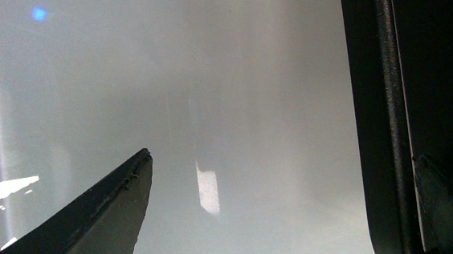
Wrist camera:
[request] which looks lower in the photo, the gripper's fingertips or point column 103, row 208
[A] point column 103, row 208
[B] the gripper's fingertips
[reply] [A] point column 103, row 208
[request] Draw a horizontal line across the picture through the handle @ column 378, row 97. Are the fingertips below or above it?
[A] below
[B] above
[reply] [A] below
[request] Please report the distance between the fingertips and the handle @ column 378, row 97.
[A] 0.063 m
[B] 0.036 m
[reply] [B] 0.036 m
